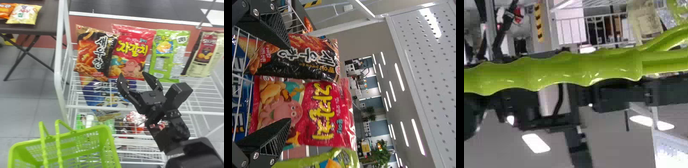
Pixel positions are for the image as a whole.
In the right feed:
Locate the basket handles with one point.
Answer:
[537, 75]

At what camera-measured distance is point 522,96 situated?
0.433 metres

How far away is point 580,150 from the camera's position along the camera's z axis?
44.9 centimetres

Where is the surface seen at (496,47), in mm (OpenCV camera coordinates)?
(-650, -297, 2675)

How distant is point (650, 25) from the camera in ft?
2.448

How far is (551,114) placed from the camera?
441mm

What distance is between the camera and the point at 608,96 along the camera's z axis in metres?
0.415

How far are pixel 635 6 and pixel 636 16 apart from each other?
0.94 inches

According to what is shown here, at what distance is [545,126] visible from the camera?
0.445m

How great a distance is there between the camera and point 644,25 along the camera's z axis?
29.93 inches

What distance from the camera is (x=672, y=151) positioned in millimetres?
847

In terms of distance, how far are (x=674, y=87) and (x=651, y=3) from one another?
0.396 meters

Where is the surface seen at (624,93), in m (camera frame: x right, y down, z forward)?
(0.054, 0.011, 0.402)
